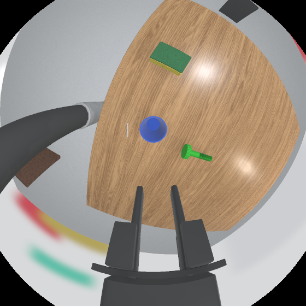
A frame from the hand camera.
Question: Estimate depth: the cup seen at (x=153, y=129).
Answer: 340 millimetres.

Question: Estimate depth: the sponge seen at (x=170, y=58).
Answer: 220 millimetres.

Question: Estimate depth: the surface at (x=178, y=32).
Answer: 201 millimetres.

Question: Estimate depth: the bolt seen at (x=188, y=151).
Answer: 327 millimetres.

